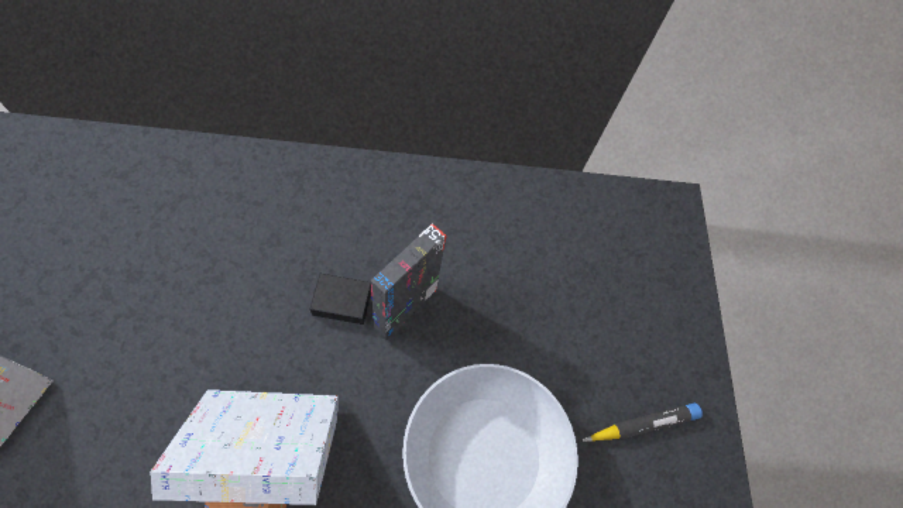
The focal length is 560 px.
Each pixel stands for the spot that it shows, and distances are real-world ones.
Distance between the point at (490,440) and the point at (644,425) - 14.4 centimetres
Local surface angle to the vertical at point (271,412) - 42 deg
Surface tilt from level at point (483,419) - 0 deg
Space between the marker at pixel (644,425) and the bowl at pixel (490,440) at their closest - 2.9 centimetres
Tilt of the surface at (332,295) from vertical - 90 deg
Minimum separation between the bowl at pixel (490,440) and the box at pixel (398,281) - 6.7 centimetres
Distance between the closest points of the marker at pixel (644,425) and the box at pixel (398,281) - 19.7 centimetres
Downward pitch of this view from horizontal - 64 deg
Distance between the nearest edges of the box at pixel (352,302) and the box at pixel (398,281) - 1.2 centimetres
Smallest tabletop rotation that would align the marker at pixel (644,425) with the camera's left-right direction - 14 deg
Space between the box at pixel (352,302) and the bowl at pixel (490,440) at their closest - 9.6 centimetres
